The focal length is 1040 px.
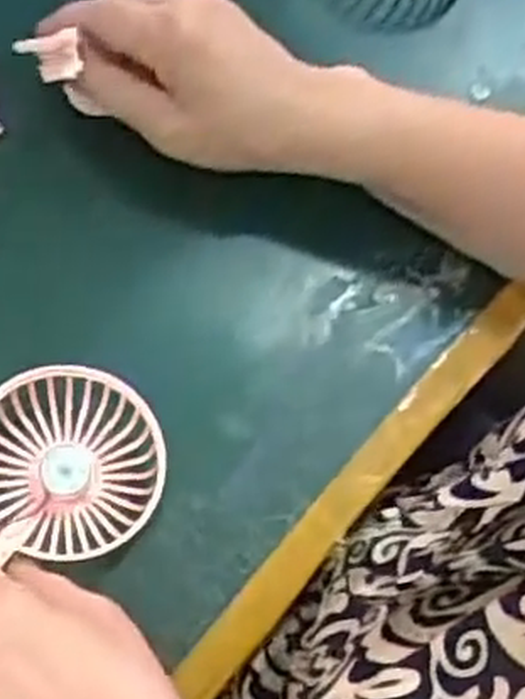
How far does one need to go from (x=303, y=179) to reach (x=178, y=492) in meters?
0.17

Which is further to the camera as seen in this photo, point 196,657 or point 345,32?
point 345,32

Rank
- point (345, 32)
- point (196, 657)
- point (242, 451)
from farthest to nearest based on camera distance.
point (345, 32), point (242, 451), point (196, 657)

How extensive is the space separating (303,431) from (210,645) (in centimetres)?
11.6

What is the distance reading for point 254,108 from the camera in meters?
0.50

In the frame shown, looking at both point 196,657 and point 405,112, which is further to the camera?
point 405,112

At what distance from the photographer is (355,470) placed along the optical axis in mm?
511

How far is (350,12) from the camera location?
0.60 meters

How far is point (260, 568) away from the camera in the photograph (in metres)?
0.48

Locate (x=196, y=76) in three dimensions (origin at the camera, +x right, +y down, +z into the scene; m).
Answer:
(-0.032, -0.125, 0.501)

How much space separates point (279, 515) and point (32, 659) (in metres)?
0.17

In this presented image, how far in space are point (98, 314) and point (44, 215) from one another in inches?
2.22

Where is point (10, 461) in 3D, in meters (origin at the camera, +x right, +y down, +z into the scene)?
(-0.117, 0.052, 0.476)

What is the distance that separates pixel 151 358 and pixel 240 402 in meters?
0.05

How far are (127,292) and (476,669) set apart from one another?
0.28 m

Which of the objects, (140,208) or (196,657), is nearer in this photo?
(196,657)

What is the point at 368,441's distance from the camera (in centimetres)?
51.8

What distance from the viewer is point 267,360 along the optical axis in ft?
1.73

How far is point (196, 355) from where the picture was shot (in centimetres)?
52.1

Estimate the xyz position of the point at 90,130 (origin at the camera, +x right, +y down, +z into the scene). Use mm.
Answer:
(-86, -108, 527)

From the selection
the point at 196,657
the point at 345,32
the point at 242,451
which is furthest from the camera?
the point at 345,32

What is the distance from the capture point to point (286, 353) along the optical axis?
1.741 feet

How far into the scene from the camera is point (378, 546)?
1.458 ft
